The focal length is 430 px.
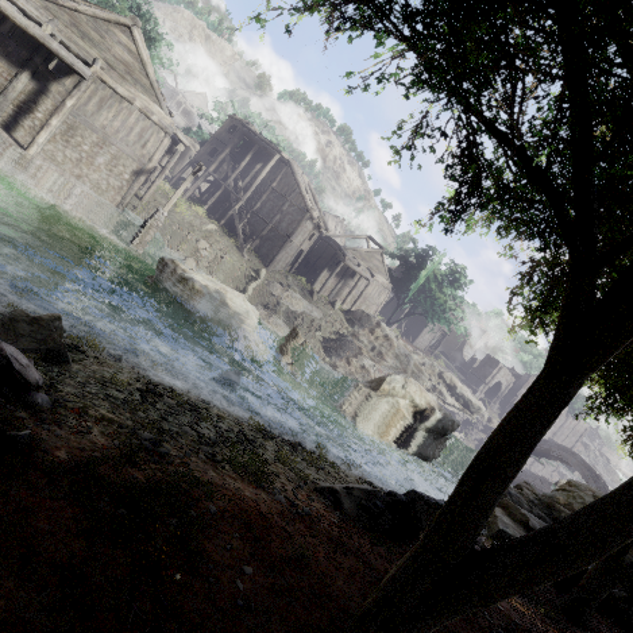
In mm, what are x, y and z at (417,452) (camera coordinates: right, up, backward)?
(6025, -8052, -25860)

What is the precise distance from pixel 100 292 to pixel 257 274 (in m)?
21.9

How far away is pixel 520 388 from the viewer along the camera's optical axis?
7090 centimetres

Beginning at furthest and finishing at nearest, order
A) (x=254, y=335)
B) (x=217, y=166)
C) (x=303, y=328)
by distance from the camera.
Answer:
(x=217, y=166) → (x=303, y=328) → (x=254, y=335)

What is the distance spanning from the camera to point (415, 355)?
48.5m

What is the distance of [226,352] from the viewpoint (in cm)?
1829

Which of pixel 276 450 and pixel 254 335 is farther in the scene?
pixel 254 335

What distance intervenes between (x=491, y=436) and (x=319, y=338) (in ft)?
105

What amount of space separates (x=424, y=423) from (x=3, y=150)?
25086 mm

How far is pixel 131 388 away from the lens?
8.31 meters

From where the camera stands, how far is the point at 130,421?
6.64 m

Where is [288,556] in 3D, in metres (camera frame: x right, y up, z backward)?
(-0.32, -2.81, -5.23)

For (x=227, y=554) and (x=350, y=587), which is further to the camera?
(x=350, y=587)

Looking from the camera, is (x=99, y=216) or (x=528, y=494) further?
(x=99, y=216)

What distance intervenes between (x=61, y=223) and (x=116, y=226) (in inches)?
167

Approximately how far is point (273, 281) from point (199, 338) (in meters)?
19.8

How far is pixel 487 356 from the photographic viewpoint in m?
65.2

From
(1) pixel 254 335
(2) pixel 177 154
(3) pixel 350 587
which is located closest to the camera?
(3) pixel 350 587

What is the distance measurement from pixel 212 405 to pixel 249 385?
5759 millimetres

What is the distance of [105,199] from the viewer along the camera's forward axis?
25.0 meters

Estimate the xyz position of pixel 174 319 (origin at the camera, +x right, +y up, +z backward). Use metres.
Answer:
(-5.83, -0.10, -18.06)

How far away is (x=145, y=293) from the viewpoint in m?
18.5

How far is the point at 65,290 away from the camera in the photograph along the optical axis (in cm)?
1302
